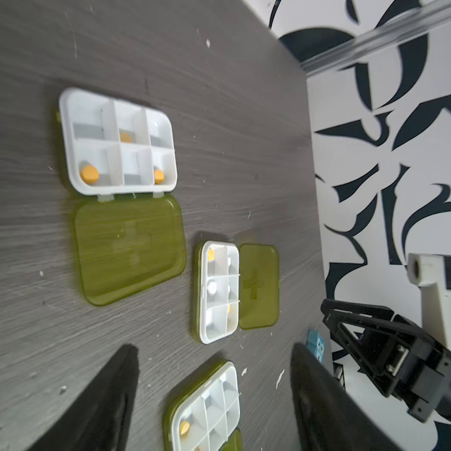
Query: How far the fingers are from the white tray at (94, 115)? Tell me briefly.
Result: The distance separating the white tray at (94, 115) from the fingertips is 165 millimeters.
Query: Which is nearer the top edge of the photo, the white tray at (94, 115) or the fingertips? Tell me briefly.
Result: The white tray at (94, 115) is nearer the top of the photo than the fingertips.
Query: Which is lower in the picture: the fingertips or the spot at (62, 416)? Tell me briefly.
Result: In the picture, the spot at (62, 416) appears lower than the fingertips.
